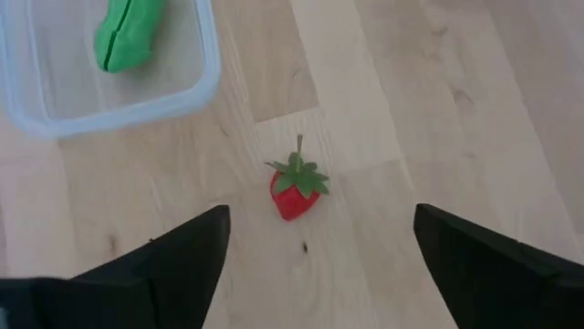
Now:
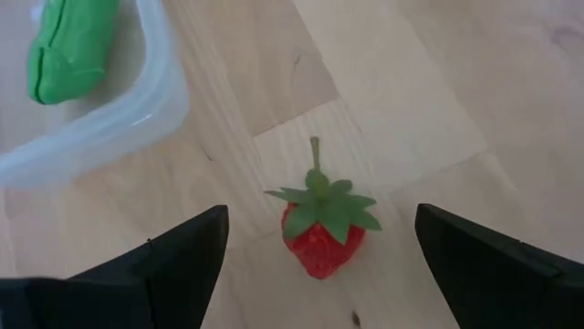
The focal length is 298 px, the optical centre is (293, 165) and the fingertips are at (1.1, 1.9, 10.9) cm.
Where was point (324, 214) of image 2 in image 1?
[298, 181]
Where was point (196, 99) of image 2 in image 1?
[219, 88]
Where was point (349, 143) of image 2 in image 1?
[320, 138]
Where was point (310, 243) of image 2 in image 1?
[287, 198]
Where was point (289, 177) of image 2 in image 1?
[277, 155]
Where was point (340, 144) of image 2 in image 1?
[314, 139]
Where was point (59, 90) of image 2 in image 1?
[121, 65]
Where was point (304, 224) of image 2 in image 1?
[285, 185]
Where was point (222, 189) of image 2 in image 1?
[230, 156]
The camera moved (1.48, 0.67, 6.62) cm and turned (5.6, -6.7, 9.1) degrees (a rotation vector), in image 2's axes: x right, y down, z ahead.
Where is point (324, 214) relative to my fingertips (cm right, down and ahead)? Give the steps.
In image 1: (298, 181)
Lens distortion: small
Corrected for the turn = (298, 181) rotated by (-5.6, 6.7, -9.1) degrees = (338, 207)
Parallax in x = 338 − 324 = 14 px
Pixels from centre = 338 − 293 = 45 px
Depth = (focal length × move right − pixels from centre × move ahead) ÷ parallax = (298 × 1.48 − 45 × 6.62) ÷ 14 = (441.04 − 297.9) ÷ 14 = 143.14 ÷ 14 = 10.2 cm
Right of the camera = (x − centre x) × depth ÷ focal length = (324 − 293) × 10.2 ÷ 298 = 1.1 cm
Down from the camera = (y − centre y) × depth ÷ focal length = (214 − 165) × 10.2 ÷ 298 = 1.7 cm
From the fingertips = (right, down, depth) − fingertips = (1.1, 1.7, 10.2) − (1.1, 1.9, 10.9) = (0.0, -0.2, -0.7) cm
Between the fingers? yes
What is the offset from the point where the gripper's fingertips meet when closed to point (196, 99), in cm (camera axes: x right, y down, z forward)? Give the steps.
In image 1: (219, 88)
Lens distortion: small
Corrected for the turn = (219, 88) rotated by (-5.6, 6.7, -9.1) degrees = (248, 129)
Parallax in x = 248 − 196 = 52 px
Pixels from centre = 248 − 293 = -45 px
Depth = (focal length × move right − pixels from centre × move ahead) ÷ parallax = (298 × 1.48 − (-45) × 6.62) ÷ 52 = (441.04 − (-297.9)) ÷ 52 = 738.94 ÷ 52 = 14.2 cm
Right of the camera = (x − centre x) × depth ÷ focal length = (196 − 293) × 14.2 ÷ 298 = -4.6 cm
Down from the camera = (y − centre y) × depth ÷ focal length = (99 − 165) × 14.2 ÷ 298 = -3.1 cm
From the fingertips = (right, down, depth) − fingertips = (-4.6, -3.1, 14.2) − (1.1, 1.9, 10.9) = (-5.7, -5.0, 3.3) cm
Between the fingers? no
